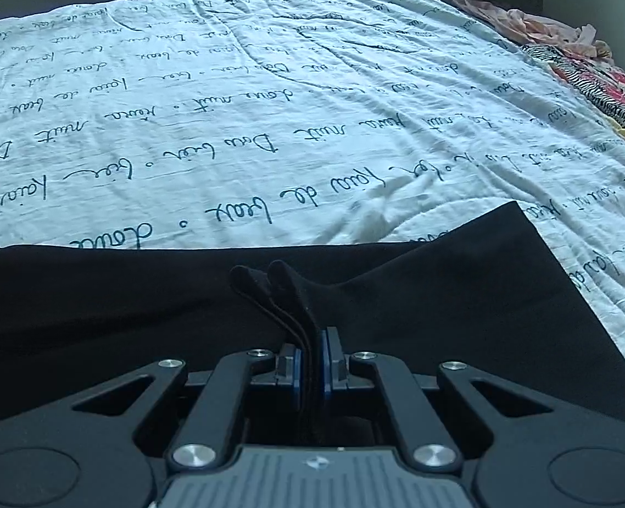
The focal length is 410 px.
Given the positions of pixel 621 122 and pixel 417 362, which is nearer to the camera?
pixel 417 362

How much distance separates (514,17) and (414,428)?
1351mm

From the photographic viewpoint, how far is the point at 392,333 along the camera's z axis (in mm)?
178

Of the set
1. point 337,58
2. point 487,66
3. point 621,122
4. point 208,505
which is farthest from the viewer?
point 621,122

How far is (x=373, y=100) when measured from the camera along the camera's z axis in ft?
1.168

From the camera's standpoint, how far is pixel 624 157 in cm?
38.6

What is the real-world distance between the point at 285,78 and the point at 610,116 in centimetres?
82.4

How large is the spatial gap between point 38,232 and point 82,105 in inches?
5.97

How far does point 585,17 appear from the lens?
1.573 meters

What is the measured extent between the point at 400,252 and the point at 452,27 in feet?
2.040

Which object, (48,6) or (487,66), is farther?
(48,6)

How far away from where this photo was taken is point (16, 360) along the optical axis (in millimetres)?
139

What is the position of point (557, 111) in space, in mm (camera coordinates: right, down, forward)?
(305, -175, 422)

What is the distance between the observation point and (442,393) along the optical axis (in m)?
0.087

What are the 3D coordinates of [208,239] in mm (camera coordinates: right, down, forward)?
(-57, -7, 220)

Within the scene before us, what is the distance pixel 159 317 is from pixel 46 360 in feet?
0.183

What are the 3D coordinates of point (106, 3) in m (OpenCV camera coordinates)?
(-0.317, -0.379, 0.483)

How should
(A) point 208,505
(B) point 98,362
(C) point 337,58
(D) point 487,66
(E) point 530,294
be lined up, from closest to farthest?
(A) point 208,505, (B) point 98,362, (E) point 530,294, (C) point 337,58, (D) point 487,66

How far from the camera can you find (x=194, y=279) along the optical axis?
0.608ft

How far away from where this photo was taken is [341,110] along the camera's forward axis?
1.124 feet

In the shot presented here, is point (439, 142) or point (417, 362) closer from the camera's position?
point (417, 362)

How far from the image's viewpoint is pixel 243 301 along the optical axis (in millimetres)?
182

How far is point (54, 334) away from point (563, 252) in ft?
1.039
